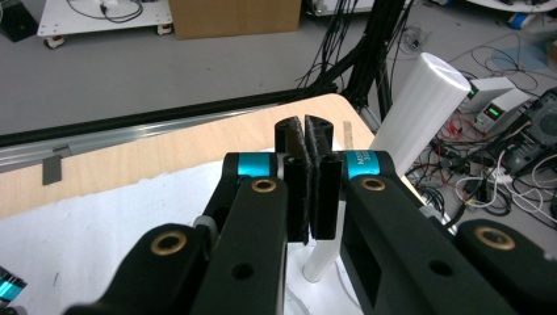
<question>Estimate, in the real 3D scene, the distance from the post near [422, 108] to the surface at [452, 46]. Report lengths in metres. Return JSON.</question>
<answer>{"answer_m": 2.120}</answer>
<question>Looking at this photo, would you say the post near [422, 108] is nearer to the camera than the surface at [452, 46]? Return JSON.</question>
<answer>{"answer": true}</answer>
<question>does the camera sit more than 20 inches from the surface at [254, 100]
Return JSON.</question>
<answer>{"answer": true}</answer>
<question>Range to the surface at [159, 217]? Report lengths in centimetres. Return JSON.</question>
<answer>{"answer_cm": 32.3}</answer>
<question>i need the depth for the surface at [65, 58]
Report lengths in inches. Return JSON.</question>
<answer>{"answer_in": 57.6}</answer>
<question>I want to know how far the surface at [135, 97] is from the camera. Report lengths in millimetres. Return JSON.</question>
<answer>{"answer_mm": 1332}</answer>
